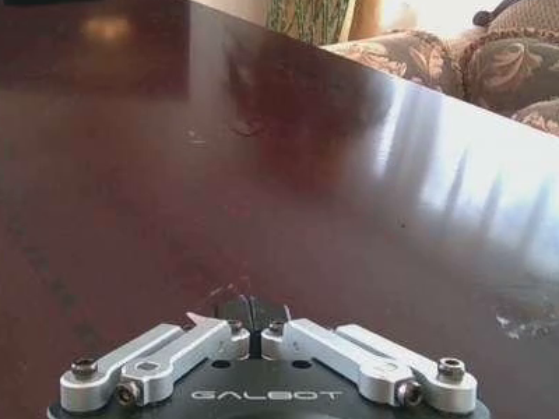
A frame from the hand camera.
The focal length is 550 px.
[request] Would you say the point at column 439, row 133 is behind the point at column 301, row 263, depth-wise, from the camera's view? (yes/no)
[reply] yes
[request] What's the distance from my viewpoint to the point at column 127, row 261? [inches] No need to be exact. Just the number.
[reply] 9
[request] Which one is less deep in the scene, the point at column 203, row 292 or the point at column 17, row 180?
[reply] point at column 203, row 292
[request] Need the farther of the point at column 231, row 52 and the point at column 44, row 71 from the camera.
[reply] point at column 231, row 52
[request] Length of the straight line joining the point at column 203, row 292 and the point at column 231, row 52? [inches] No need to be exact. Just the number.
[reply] 14
